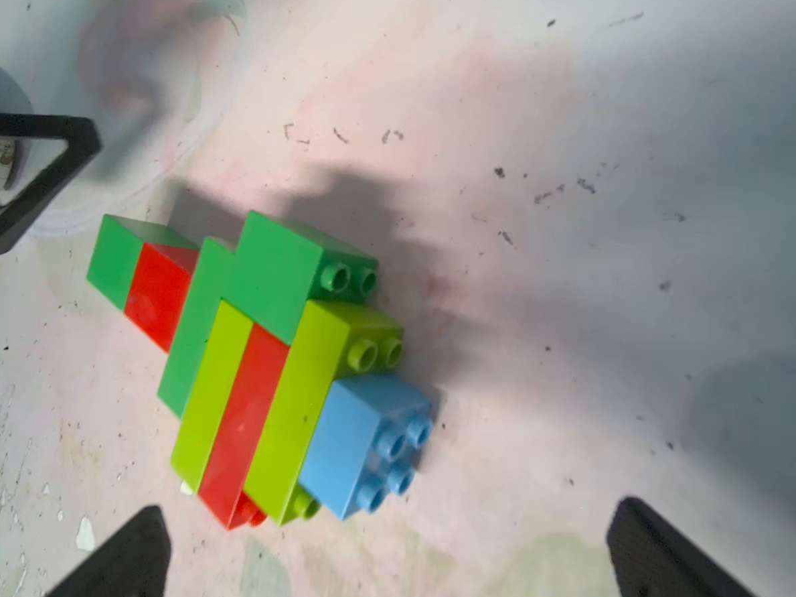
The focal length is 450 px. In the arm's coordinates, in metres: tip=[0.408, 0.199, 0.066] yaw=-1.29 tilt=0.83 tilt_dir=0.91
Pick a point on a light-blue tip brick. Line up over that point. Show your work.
Light-blue tip brick: pixel (367, 444)
Spot straight below the gripper: (478, 463)
Error right in the picture ≈ -0.017 m
Error up in the picture ≈ 0.008 m
Picture right, in the arm's axes = (cos(yaw), sin(yaw)) = (cos(-1.29), sin(-1.29)) = (0.277, -0.961)
Picture up, in the arm's axes = (-sin(yaw), cos(yaw)) = (0.961, 0.277)
Move = error right × picture right + error up × picture up = -0.017 × (0.277, -0.961) + 0.008 × (0.961, 0.277) = (0.003, 0.019) m
Target = tip + move = (0.408, 0.199) + (0.003, 0.019) = (0.411, 0.218) m
Length of the move = √(0.003² + 0.019²) = 0.019 m
Lined up before moving (within 0.02 m)? 0.019 < 0.02, so yes
